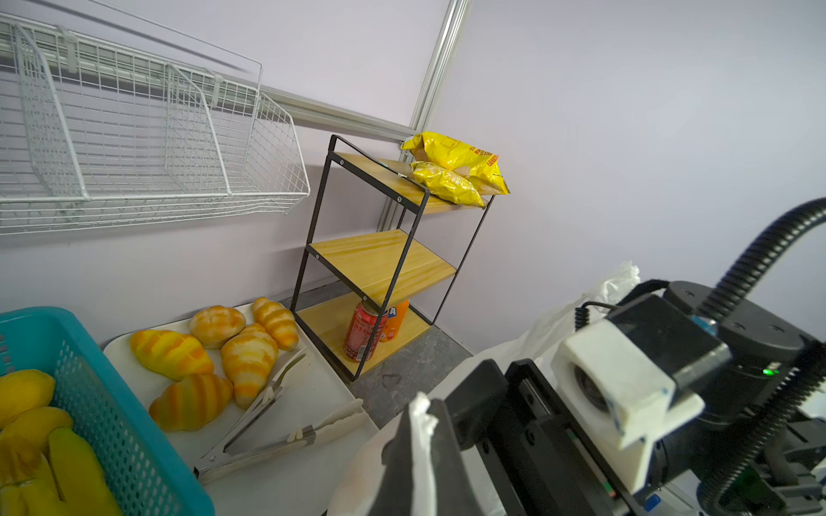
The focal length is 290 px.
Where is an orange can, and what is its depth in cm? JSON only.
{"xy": [394, 328], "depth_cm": 63.8}
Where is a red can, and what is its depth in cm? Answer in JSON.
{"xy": [365, 316], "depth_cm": 53.3}
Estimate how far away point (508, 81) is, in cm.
68.0
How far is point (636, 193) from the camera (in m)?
0.590
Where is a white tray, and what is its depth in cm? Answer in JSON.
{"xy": [291, 484], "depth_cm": 38.1}
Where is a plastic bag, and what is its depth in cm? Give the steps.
Position in the image: (434, 147)
Opposite edges: (414, 135), (505, 184)
Apparent span = √((505 − 414)² + (184 − 135)²) = 103 px
True span ≈ 20.1 cm
Distance = focal length × true span ÷ apparent span = 290 × 20.1 ÷ 103 = 56.6 cm
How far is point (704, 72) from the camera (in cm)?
51.4
